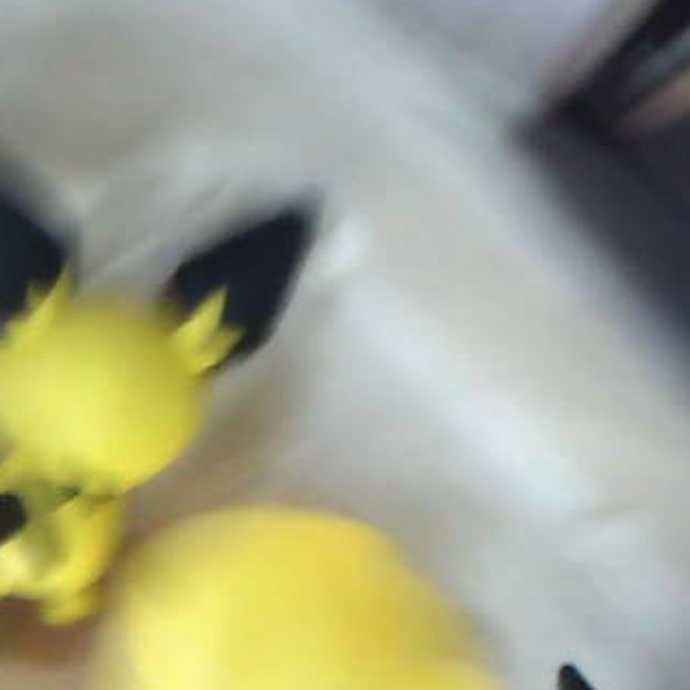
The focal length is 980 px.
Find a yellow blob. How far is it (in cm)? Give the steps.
Pixel: (276, 660)
Edge pixels: (90, 678), (464, 627)
Apparent size = sqrt((464 - 90)^2 + (678 - 627)^2) = 377 px
Actual size ≈ 5.9 cm
Depth = focal length * actual size / apparent size = 980 * 5.9 / 377 = 15.3 cm
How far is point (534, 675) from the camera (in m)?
0.172
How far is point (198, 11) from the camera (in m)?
0.177
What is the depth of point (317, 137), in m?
0.174
